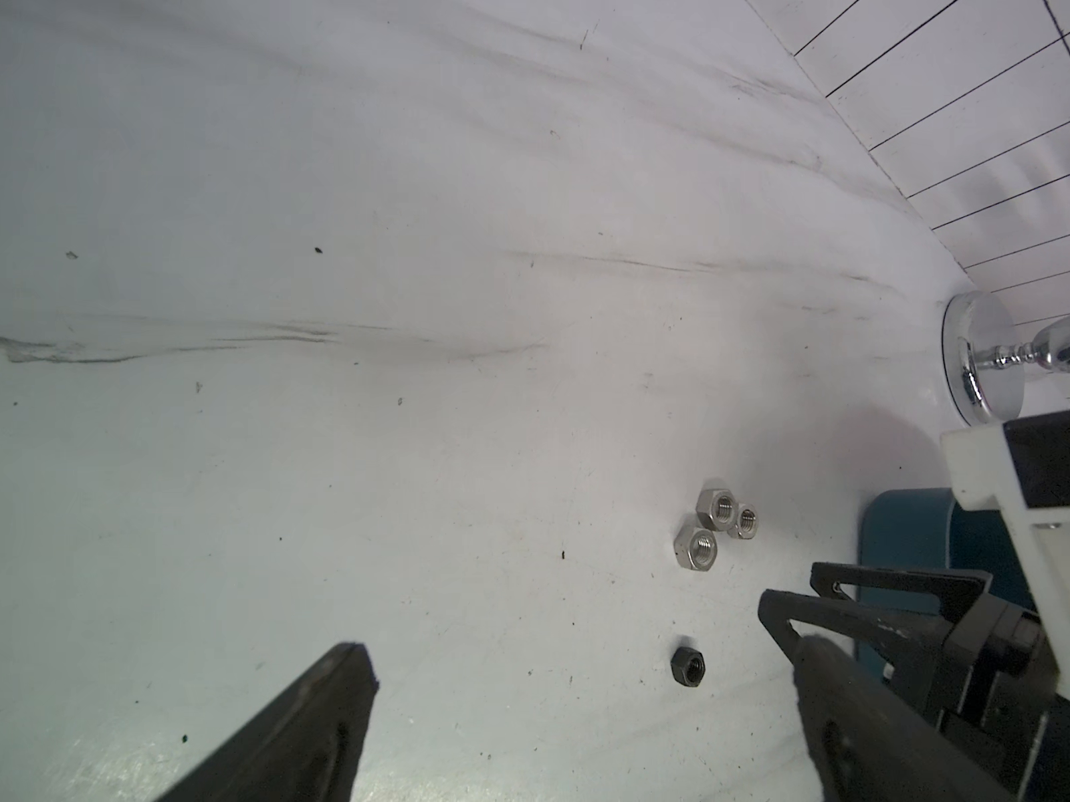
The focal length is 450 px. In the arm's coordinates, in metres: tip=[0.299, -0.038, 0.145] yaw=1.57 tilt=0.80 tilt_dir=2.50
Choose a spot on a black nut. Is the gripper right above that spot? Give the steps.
Black nut: at (688, 661)
Spot straight below the gripper: (414, 557)
Gap right in the picture ≈ 0.157 m
Gap up in the picture ≈ -0.067 m
Picture right, in the arm's axes = (cos(yaw), sin(yaw)) = (cos(1.57), sin(1.57)) = (0.001, 1.000)
Picture up, in the arm's axes = (-sin(yaw), cos(yaw)) = (-1.000, 0.001)
Move = gap right * picture right + gap up * picture up = 0.157 * (0.001, 1.000) + (-0.067) * (-1.000, 0.001) = (0.067, 0.157) m
Goal = tip + move = (0.299, -0.038) + (0.067, 0.157) = (0.366, 0.119) m
Length of the move = sqrt(0.067^2 + 0.157^2) = 0.171 m
Lined up (within 0.02 m)? 0.171 >= 0.02, so no
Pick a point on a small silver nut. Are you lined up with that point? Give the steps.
Small silver nut: at (697, 541)
Spot straight below the gripper: (414, 557)
Gap right in the picture ≈ 0.170 m
Gap up in the picture ≈ -0.004 m
Picture right, in the arm's axes = (cos(yaw), sin(yaw)) = (cos(1.57), sin(1.57)) = (0.001, 1.000)
Picture up, in the arm's axes = (-sin(yaw), cos(yaw)) = (-1.000, 0.001)
Move = gap right * picture right + gap up * picture up = 0.170 * (0.001, 1.000) + (-0.004) * (-1.000, 0.001) = (0.004, 0.170) m
Goal = tip + move = (0.299, -0.038) + (0.004, 0.170) = (0.303, 0.132) m
Length of the move = sqrt(0.004^2 + 0.170^2) = 0.170 m
Lined up (within 0.02 m)? 0.170 >= 0.02, so no
